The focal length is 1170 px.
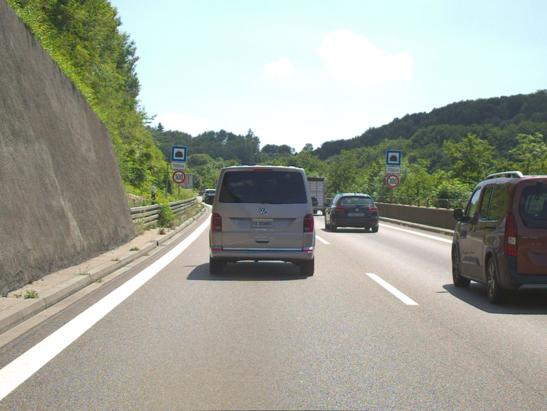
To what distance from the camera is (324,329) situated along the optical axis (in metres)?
12.7

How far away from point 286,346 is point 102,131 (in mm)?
18054

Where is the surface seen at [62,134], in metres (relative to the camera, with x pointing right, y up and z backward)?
(-3.99, 1.33, -22.12)

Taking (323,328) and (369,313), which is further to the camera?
(369,313)

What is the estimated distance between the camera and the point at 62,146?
21.8 m

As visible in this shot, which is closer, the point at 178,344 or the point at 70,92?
the point at 178,344

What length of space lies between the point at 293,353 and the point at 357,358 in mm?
627

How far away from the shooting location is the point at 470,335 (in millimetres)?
12601

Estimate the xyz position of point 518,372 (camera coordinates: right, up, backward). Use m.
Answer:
(2.11, -1.43, -10.11)

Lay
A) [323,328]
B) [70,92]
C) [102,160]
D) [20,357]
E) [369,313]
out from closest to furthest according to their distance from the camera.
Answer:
[20,357] → [323,328] → [369,313] → [70,92] → [102,160]

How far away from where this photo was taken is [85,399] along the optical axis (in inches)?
329

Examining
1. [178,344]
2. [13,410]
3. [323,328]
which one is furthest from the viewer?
[323,328]

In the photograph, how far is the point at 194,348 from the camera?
1112 centimetres

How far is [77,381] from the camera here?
361 inches

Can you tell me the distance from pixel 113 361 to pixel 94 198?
14.1 meters

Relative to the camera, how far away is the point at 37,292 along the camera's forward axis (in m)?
14.9

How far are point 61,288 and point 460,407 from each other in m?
8.86

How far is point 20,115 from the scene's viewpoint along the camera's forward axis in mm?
18525

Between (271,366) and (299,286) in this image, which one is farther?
(299,286)

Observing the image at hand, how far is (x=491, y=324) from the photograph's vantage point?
13.7m

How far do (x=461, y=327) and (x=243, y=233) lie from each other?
6761 millimetres

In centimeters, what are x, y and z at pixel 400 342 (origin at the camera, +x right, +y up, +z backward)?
(127, -136, -1177)

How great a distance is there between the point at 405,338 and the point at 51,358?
12.8ft
